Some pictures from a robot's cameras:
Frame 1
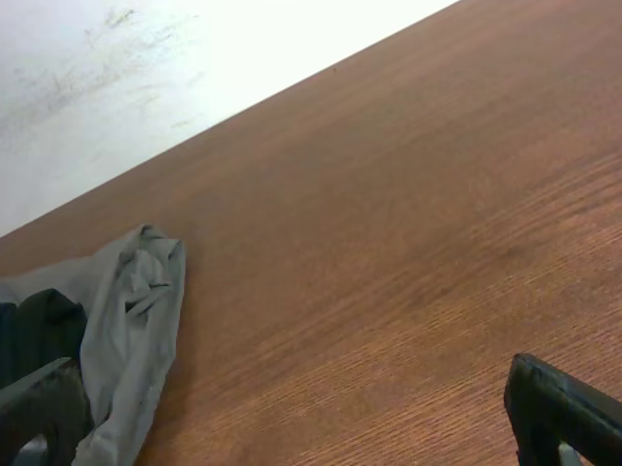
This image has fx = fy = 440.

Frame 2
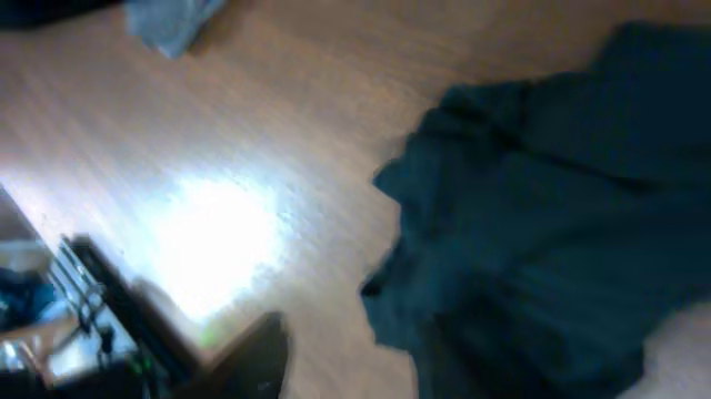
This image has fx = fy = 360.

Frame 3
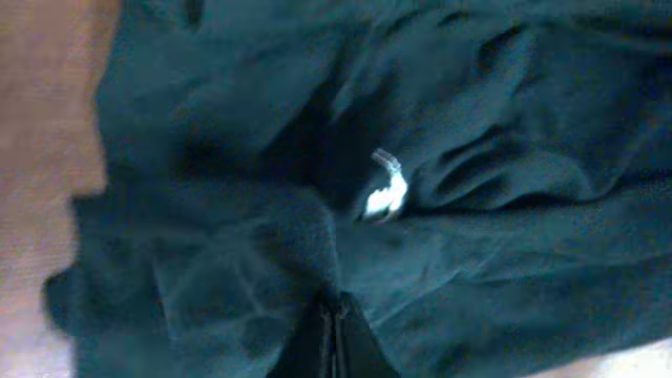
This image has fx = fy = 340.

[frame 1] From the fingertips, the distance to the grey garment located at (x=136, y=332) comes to 24 cm.
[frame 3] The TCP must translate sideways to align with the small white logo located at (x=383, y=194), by 2 cm right.
